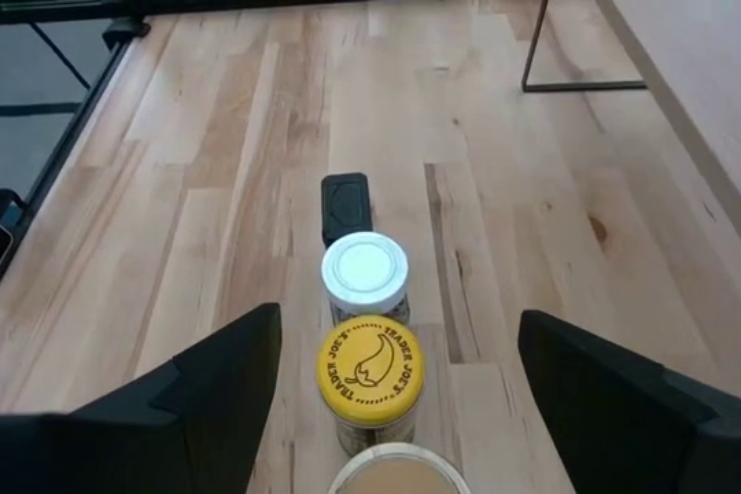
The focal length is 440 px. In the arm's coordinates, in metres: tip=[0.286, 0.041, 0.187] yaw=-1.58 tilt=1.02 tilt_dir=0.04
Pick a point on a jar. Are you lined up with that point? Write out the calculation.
Jar: at (397, 467)
Where the gripper would land, going straight down: (406, 482)
Offset right in the image: about -0.004 m
Offset up in the image: about -0.015 m (measured parallel to the ground, though from here the point appears above the landing spot)
Image right, in the arm's axes = (cos(yaw), sin(yaw)) = (cos(-1.58), sin(-1.58)) = (-0.009, -1.000)
Image up, in the arm's axes = (-sin(yaw), cos(yaw)) = (1.000, -0.009)
Move = offset right * image right + offset up * image up = -0.004 * (-0.009, -1.000) + (-0.015) * (1.000, -0.009) = (-0.015, 0.004) m
Goal = tip + move = (0.286, 0.041) + (-0.015, 0.004) = (0.271, 0.045) m
Distance to move = sqrt((-0.015)^2 + 0.004^2) = 0.016 m
Lined up (within 0.02 m)? 0.016 < 0.02, so yes
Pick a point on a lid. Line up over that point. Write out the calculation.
Lid: at (369, 358)
Where the gripper would land, going straight down: (406, 482)
Offset right in the image: about -0.014 m
Offset up in the image: about 0.030 m
Image right, in the arm's axes = (cos(yaw), sin(yaw)) = (cos(-1.58), sin(-1.58)) = (-0.009, -1.000)
Image up, in the arm's axes = (-sin(yaw), cos(yaw)) = (1.000, -0.009)
Move = offset right * image right + offset up * image up = -0.014 * (-0.009, -1.000) + 0.030 * (1.000, -0.009) = (0.030, 0.014) m
Goal = tip + move = (0.286, 0.041) + (0.030, 0.014) = (0.316, 0.055) m
Distance to move = sqrt(0.030^2 + 0.014^2) = 0.033 m
Lined up before the move (within 0.02 m)? 0.033 >= 0.02, so no
